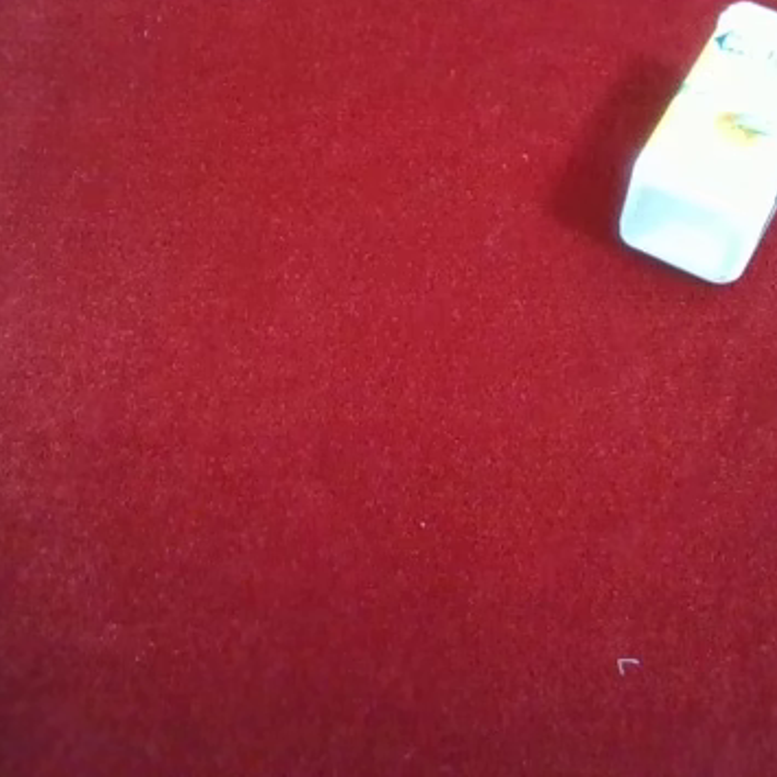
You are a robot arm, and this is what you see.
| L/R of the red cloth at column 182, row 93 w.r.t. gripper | left |
